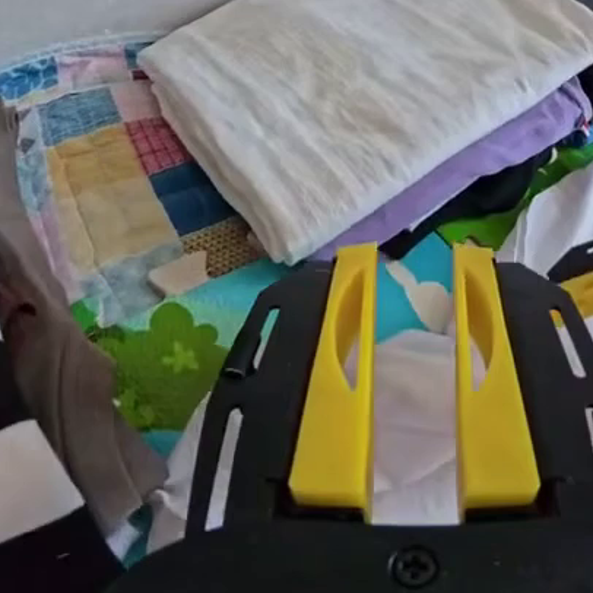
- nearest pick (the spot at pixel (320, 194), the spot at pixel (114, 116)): The spot at pixel (320, 194).
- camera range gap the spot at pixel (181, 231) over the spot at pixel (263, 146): 0.049 m.
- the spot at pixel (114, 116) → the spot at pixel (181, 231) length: 0.153 m.
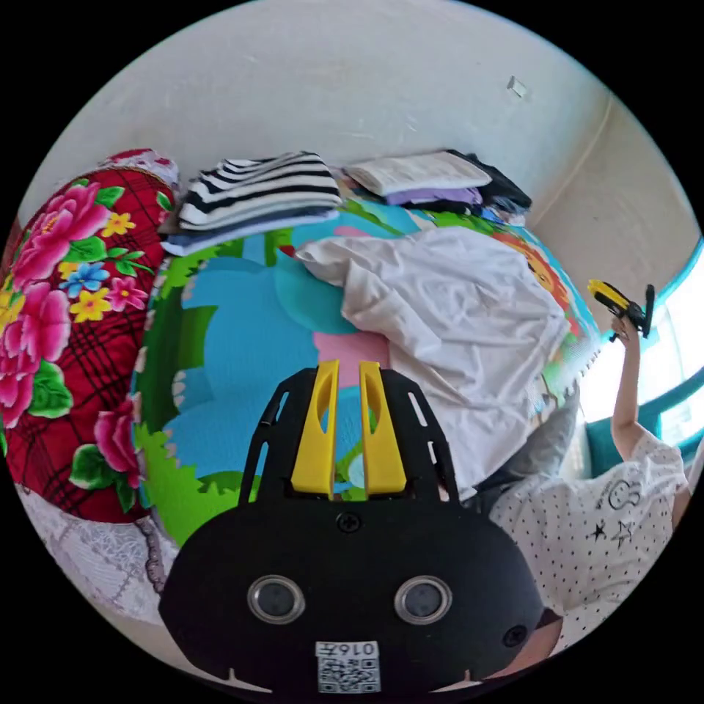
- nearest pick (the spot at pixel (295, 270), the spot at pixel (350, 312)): The spot at pixel (350, 312).
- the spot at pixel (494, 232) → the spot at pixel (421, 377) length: 0.727 m.
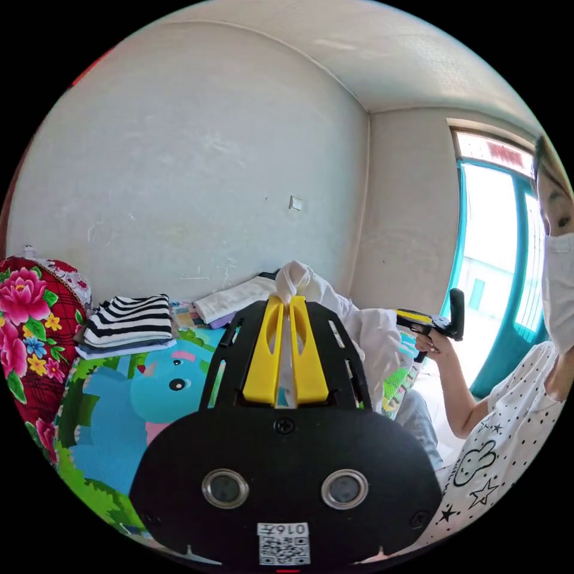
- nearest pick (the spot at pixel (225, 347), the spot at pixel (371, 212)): The spot at pixel (225, 347).
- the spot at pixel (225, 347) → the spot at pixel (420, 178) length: 2.219 m.
